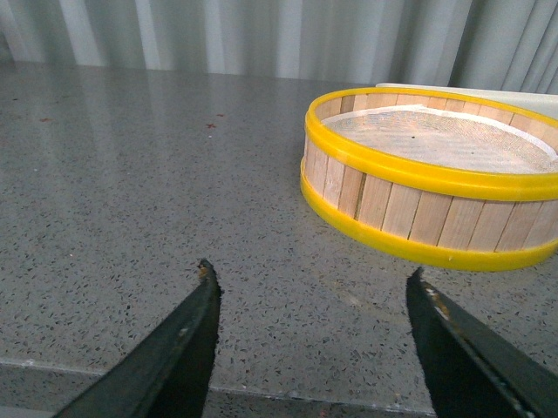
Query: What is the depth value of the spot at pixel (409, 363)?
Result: 165 millimeters
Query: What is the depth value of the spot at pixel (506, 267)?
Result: 224 millimeters
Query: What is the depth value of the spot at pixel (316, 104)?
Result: 309 millimeters
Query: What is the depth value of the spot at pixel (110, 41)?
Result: 737 millimeters
